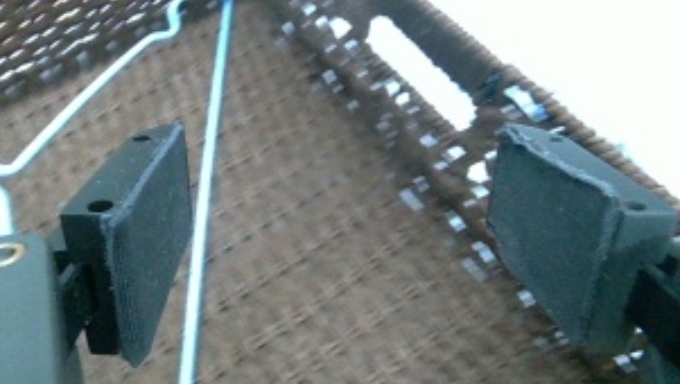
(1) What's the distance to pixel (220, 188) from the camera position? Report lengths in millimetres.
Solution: 287mm.
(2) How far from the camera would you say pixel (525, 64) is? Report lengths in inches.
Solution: 14.3in.
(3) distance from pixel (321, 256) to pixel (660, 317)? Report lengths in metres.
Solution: 0.203m.
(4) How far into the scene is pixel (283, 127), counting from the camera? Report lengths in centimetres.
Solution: 31.1cm.
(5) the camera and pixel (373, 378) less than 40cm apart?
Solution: Yes.
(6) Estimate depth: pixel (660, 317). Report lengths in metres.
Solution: 0.077m.
